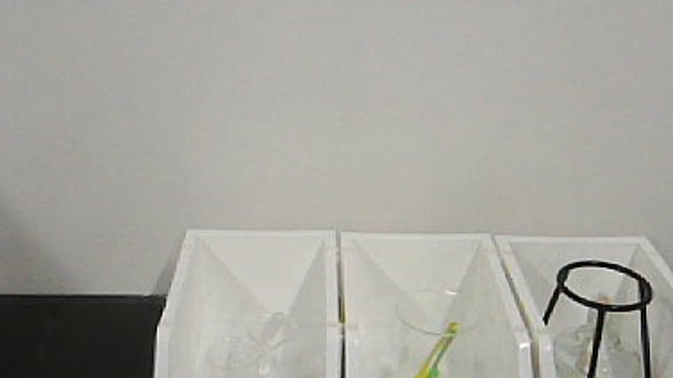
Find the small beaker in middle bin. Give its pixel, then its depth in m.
(422, 316), 0.905 m
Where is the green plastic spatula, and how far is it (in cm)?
(431, 369), 83.1 cm
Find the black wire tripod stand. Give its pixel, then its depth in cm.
(559, 291), 89.0 cm
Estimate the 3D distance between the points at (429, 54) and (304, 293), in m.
0.28
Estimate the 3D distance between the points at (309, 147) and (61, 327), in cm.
33.2
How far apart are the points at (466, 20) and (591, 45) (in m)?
0.13
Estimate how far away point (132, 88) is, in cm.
89.9
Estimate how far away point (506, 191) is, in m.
0.94
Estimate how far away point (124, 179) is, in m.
0.94
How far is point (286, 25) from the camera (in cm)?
87.6
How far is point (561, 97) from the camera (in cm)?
89.6
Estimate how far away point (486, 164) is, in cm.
92.8
